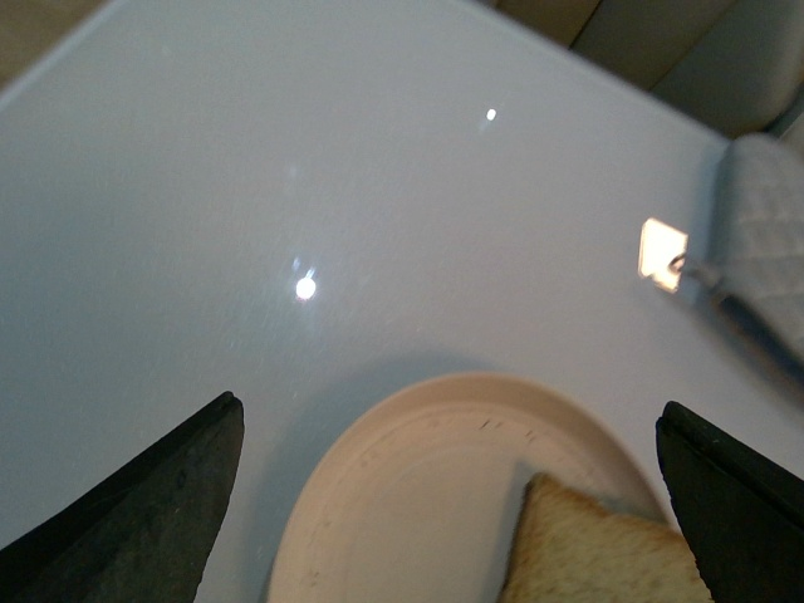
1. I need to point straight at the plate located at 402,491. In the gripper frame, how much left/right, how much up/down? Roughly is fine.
It's 1 centimeter left and 15 centimeters down in the gripper's frame.
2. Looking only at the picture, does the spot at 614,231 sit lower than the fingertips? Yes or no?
No.
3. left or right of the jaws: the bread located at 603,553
For the bread located at 603,553, it's right.
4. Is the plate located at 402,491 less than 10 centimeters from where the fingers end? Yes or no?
No.
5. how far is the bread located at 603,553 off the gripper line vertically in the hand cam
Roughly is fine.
Looks like 16 centimeters down.
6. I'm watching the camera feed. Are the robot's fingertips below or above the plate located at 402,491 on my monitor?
The robot's fingertips appear above the plate located at 402,491 in the photo.
